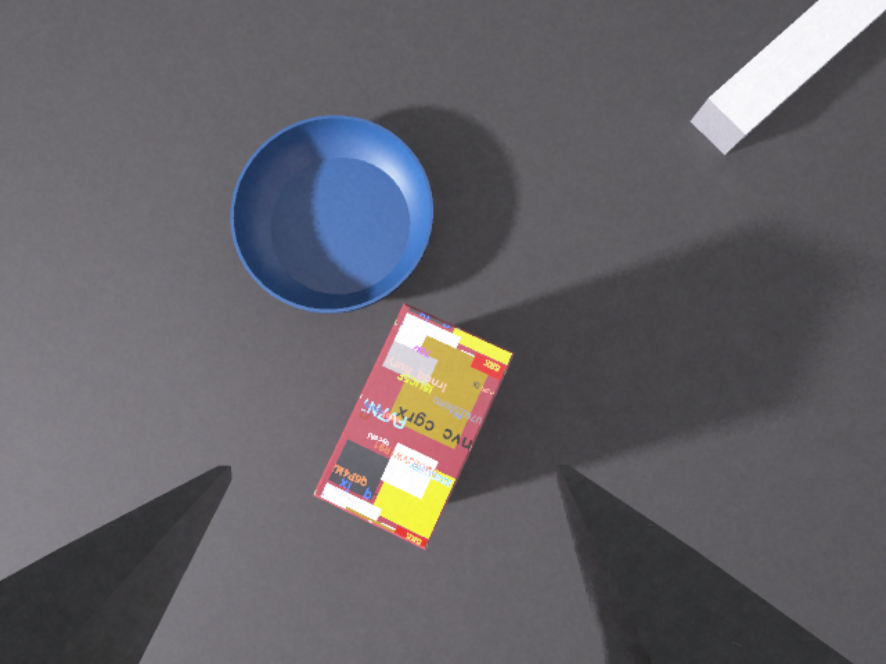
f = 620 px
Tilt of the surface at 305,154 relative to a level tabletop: 47 degrees
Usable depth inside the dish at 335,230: 2 cm
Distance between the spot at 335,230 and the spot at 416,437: 14 cm
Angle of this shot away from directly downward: 7 degrees
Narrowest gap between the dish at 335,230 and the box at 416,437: 2 cm
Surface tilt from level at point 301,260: 0 degrees
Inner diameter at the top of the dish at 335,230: 9 cm
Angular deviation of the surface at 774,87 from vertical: 90 degrees
